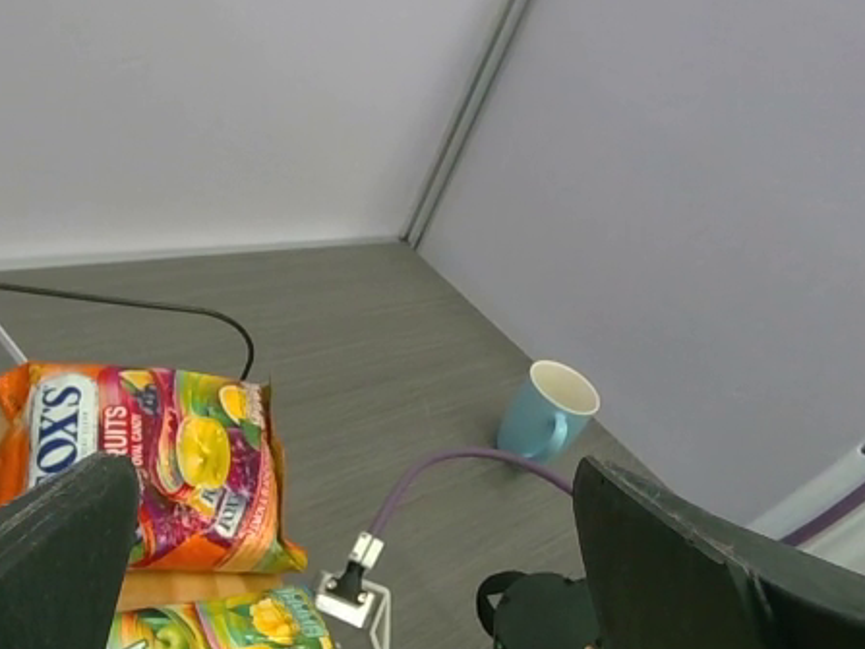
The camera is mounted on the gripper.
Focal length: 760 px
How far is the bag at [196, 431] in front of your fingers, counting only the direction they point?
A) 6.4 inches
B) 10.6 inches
A)
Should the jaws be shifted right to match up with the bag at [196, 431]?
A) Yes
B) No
B)
